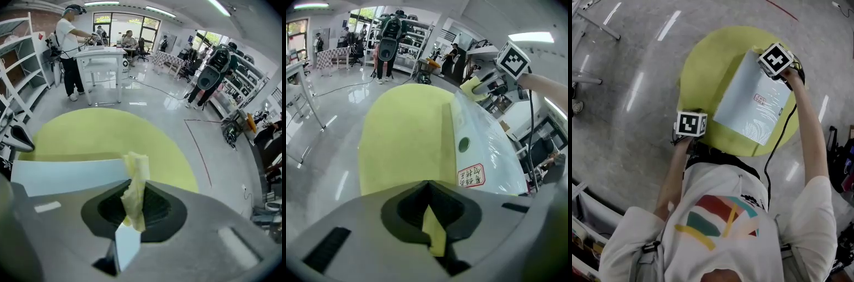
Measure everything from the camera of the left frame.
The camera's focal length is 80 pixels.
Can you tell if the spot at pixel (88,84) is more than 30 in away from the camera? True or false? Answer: true
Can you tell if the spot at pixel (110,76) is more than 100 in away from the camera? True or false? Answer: false
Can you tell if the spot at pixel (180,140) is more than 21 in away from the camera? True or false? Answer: true
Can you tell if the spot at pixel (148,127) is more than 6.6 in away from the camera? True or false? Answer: true
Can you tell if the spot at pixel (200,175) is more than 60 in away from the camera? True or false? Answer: false
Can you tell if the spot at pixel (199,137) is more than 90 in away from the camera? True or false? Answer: false
